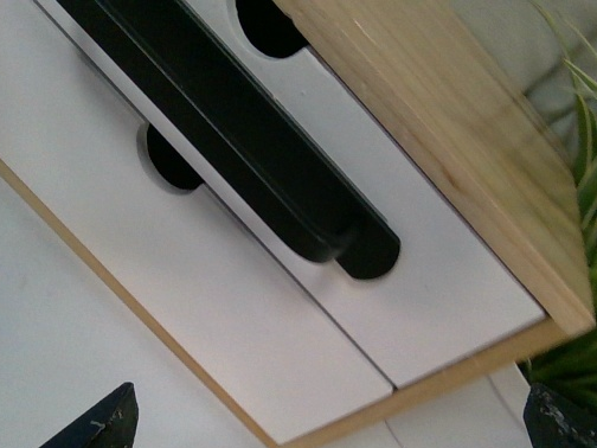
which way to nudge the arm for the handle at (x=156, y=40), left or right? left
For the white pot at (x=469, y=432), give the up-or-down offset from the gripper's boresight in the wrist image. down 18.9 centimeters
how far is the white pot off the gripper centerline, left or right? right 12.5 centimeters
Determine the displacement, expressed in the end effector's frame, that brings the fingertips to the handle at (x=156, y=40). left 5.5 centimeters, up 6.3 centimeters and forward 11.8 centimeters
